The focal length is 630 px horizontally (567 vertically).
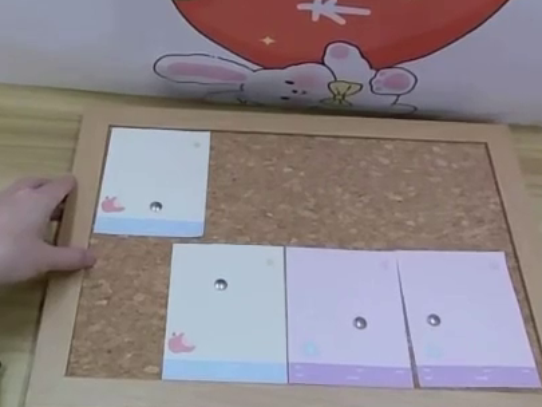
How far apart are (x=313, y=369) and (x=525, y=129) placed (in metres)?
0.362

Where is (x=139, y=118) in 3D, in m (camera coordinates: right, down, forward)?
(-0.123, -0.088, 0.577)

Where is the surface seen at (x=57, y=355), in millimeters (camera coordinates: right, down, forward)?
(-153, 121, 442)

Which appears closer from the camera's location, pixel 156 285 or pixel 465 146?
pixel 156 285

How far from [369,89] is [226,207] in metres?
0.174

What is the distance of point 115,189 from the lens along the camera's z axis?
527mm

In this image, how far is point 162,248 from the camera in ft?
1.644

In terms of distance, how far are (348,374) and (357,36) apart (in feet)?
0.959

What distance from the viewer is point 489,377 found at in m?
0.471

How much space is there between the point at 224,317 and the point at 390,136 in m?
0.252

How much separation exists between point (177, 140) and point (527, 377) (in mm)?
351

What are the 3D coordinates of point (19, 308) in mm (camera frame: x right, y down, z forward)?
(-195, 90, 477)

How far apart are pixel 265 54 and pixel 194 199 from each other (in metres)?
0.148

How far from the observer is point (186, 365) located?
0.451 metres

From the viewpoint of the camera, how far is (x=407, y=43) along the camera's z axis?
52.1cm

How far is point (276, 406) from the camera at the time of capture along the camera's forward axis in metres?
0.447

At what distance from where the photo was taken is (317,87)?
567 mm

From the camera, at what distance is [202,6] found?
0.487m

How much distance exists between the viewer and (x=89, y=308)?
0.467 metres
